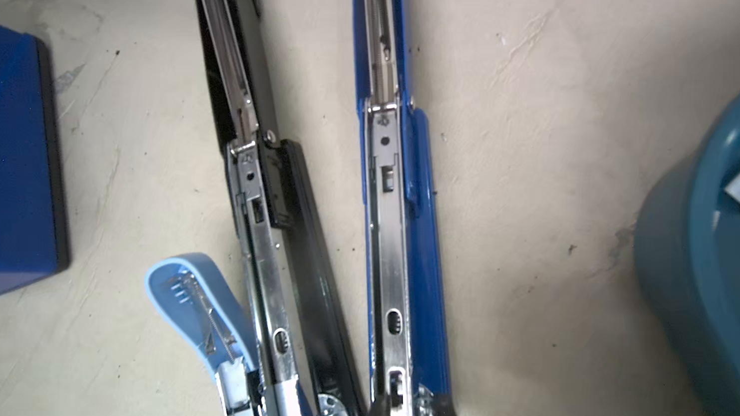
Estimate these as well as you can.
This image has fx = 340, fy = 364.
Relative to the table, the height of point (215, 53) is 26 millimetres.
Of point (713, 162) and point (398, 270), point (713, 162) is higher.
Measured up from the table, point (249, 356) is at 19 millimetres.
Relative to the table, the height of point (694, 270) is 66 millimetres.
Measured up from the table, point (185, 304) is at 26 millimetres.
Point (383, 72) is 24 millimetres above the table.
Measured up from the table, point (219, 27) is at 26 millimetres.
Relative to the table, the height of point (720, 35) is 0 millimetres.
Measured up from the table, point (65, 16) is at 0 millimetres.
